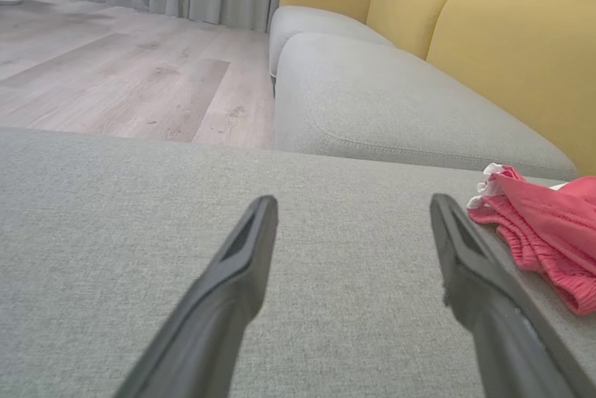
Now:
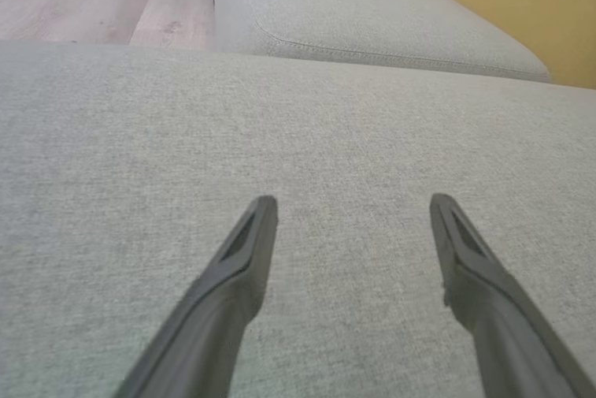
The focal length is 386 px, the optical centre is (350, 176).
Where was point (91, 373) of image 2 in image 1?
hidden
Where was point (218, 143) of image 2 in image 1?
[291, 231]
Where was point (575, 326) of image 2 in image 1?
hidden
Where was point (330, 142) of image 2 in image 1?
[372, 234]
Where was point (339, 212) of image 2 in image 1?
[377, 289]
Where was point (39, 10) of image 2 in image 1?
[128, 93]
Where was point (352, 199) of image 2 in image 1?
[386, 280]
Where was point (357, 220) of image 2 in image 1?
[390, 296]
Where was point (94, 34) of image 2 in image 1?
[171, 115]
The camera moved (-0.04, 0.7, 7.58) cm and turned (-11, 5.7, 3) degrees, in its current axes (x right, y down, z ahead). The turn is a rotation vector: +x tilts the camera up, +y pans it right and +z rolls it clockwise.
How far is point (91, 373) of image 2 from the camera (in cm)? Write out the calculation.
Same point in image 1: hidden, so can't triangulate
Depth by eye ≈ 10.7 cm
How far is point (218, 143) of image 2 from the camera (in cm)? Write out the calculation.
Same point in image 1: (291, 231)
Lens distortion: small
Corrected for the turn = (291, 231) rotated by (11, -5.7, -3) degrees = (253, 161)
Disparity in x = 253 − 218 = 35 px
Pixels from centre = 253 − 350 = -97 px
Depth = (focal length × move right − pixels from centre × move ahead) / disparity = (386 × (-0.04) − (-97) × 7.58) / 35 = (-15.44 − (-735.26)) / 35 = 719.82 / 35 = 20.6 cm
